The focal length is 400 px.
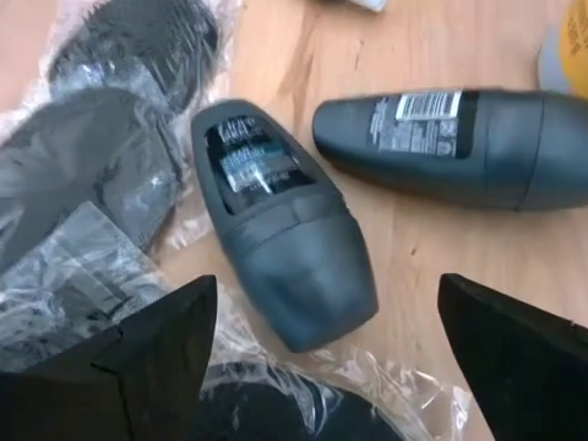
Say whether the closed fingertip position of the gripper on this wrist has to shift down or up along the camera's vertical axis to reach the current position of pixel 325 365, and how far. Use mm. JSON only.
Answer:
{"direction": "down", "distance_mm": 35}

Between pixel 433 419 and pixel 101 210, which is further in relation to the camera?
pixel 101 210

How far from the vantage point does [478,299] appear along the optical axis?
0.088m

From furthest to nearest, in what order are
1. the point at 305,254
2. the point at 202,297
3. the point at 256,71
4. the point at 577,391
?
1. the point at 256,71
2. the point at 305,254
3. the point at 202,297
4. the point at 577,391

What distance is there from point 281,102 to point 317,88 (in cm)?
2.0

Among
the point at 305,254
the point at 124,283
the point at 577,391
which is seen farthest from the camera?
the point at 124,283

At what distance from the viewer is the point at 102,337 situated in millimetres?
68

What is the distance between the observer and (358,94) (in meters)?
0.195

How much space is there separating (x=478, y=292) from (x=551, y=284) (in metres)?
0.090

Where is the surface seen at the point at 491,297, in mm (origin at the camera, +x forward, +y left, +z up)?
(88, -44, -17)

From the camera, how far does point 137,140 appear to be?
0.175 metres

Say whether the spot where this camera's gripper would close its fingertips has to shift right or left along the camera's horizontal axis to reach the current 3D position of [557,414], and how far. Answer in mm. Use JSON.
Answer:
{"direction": "right", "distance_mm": 35}

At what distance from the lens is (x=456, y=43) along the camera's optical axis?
0.206 m

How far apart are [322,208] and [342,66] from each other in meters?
0.102

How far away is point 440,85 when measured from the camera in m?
0.196

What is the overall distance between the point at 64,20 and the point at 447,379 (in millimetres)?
260

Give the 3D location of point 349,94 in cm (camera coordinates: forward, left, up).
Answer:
(19.6, -2.7, 6.2)

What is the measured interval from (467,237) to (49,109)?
193 millimetres

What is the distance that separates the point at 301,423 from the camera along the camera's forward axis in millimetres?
134

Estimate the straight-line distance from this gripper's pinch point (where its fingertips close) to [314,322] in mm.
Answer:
19

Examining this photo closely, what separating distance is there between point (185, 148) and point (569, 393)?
0.163 m

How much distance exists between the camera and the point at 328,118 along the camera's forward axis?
16.9 centimetres

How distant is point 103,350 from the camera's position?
0.063 meters

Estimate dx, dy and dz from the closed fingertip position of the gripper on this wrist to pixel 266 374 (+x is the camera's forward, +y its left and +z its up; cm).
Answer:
(3.3, 1.9, -3.6)

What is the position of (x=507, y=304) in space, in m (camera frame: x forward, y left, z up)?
(0.084, -0.045, -0.018)

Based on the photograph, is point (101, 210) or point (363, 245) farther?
point (101, 210)

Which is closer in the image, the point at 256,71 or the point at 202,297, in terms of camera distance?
the point at 202,297
